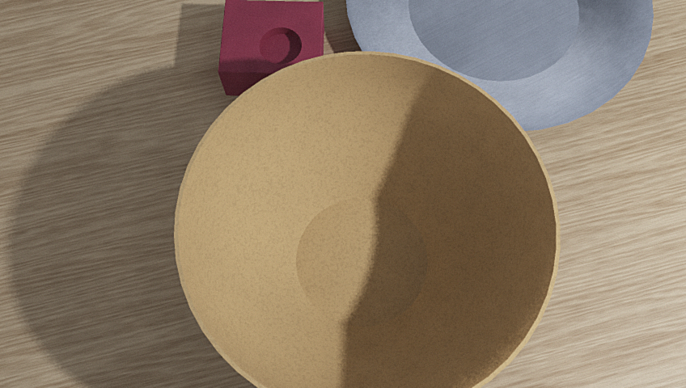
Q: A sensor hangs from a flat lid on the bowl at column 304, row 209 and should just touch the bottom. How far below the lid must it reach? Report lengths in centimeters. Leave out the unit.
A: 9
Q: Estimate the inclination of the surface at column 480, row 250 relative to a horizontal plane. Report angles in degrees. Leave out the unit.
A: 45
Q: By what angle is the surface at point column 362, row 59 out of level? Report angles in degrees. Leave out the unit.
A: 88
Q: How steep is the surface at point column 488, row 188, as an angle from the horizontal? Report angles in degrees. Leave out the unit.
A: 59
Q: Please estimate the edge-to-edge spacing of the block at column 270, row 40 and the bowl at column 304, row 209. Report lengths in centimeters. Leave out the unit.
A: 4
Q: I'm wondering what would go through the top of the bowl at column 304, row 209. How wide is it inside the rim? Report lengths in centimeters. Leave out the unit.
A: 20
